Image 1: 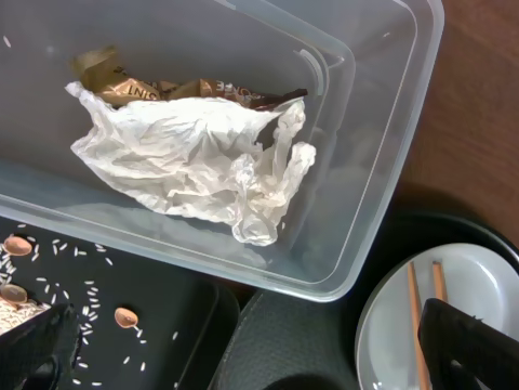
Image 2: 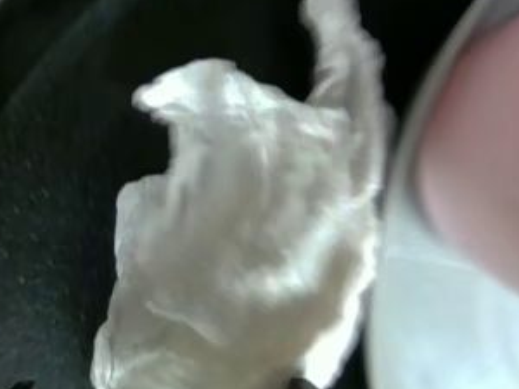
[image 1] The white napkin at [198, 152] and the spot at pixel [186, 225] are 5.4 cm apart.
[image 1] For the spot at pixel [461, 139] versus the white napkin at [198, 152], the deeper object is the spot at pixel [461, 139].
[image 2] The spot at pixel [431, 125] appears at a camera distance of 11.8 cm.
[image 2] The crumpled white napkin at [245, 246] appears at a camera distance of 10.1 cm.
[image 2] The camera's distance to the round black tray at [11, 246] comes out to 11.0 cm.
